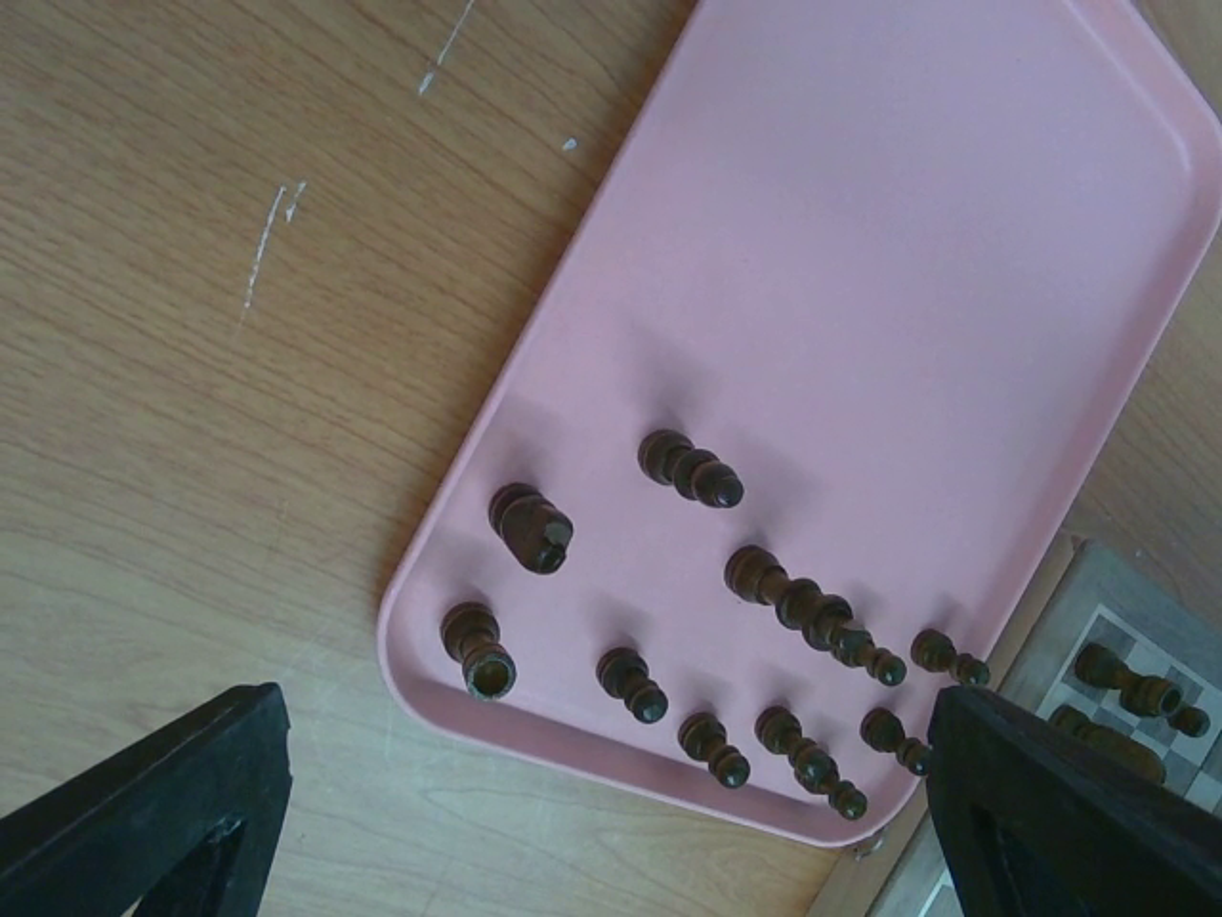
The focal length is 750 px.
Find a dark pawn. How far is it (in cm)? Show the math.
Position in the image: (701, 478)
Endpoints: (680, 492), (702, 450)
Size in pixels = √((702 - 680)² + (492 - 450)²) = 47 px
Physical size ≈ 1.3 cm
Depth = focal length · physical size / size in pixels = 750 · 1.3 / 47 = 20.7 cm
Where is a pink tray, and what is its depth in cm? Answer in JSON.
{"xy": [888, 247], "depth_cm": 24.5}
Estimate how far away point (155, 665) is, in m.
0.192
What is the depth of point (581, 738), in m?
0.239
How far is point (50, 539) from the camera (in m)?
0.178
